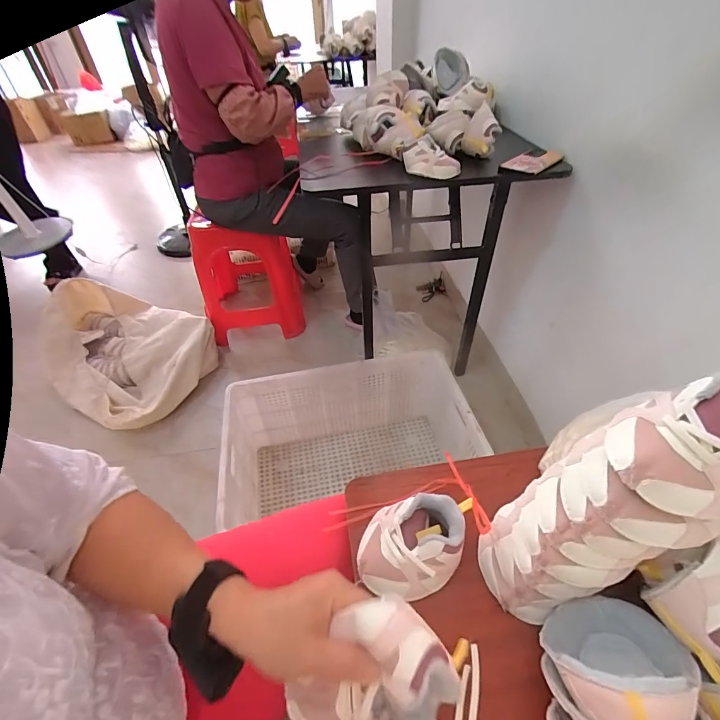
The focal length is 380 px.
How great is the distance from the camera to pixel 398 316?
4.493ft

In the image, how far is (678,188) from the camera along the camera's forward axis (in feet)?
3.479

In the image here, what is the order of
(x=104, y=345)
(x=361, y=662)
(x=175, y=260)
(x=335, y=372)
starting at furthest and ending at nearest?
(x=175, y=260) > (x=104, y=345) > (x=335, y=372) > (x=361, y=662)

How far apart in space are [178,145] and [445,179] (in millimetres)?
891

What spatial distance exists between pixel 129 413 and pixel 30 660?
114.7cm

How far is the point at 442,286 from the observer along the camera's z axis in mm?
1806

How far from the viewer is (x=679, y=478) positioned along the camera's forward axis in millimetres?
283

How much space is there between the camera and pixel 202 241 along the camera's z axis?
1377 mm

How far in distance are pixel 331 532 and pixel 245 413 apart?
662mm

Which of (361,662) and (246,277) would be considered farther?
(246,277)

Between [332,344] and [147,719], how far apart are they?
132.3cm

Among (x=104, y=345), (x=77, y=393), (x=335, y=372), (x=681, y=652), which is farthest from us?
(x=104, y=345)

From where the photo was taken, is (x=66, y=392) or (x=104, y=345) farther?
(x=104, y=345)

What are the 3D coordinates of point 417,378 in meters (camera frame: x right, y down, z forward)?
(0.170, 0.055, 1.107)

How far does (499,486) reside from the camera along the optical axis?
53.5 cm

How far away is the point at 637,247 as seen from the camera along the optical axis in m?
1.190

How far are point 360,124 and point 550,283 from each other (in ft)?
2.771

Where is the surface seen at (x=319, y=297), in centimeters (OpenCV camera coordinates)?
(-20.7, -31.6, 190.9)

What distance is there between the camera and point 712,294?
1.159 meters

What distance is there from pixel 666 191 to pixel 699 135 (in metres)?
0.158

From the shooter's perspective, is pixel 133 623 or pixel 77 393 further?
pixel 77 393

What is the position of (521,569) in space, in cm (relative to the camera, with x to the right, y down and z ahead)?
(16.5, 21.5, 38.5)

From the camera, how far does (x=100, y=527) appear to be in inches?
13.16
